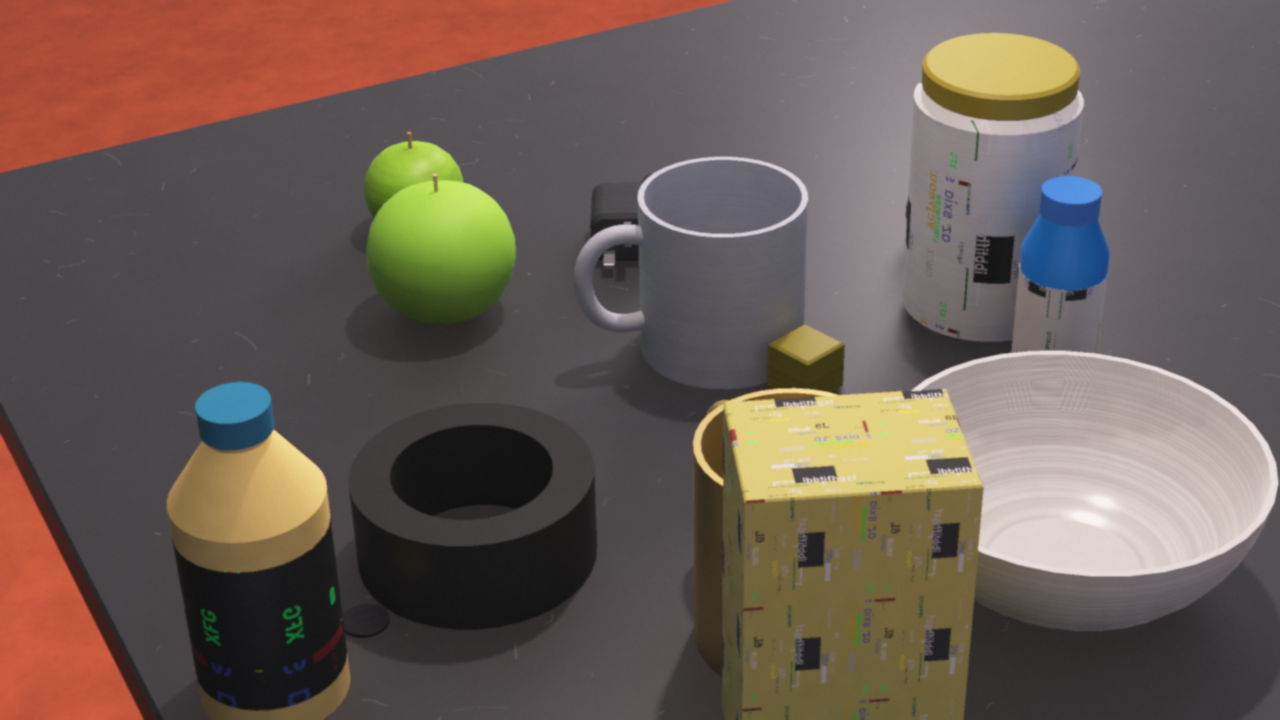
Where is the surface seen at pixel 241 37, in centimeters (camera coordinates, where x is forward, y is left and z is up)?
(309.2, 59.9, 48.5)

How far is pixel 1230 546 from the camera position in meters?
0.869

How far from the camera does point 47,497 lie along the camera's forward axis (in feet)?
3.375

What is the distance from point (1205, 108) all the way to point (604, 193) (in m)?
0.434

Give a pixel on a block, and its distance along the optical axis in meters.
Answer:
[806, 361], 1.068 meters

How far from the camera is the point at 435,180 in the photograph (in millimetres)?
1126

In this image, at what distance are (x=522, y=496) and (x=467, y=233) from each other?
17.9 centimetres

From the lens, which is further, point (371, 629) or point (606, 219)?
point (606, 219)

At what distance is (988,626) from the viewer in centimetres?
93.0

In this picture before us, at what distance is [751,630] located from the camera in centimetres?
78.0

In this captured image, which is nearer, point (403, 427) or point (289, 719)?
point (289, 719)

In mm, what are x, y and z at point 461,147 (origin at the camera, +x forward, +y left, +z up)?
(1347, 117, 139)

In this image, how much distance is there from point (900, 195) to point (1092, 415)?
1.018 feet

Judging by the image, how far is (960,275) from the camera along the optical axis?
3.626ft

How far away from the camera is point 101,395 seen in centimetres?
110.5

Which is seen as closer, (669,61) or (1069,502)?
(1069,502)

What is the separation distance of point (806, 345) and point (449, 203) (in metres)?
0.211

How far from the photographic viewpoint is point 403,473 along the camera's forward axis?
3.208ft
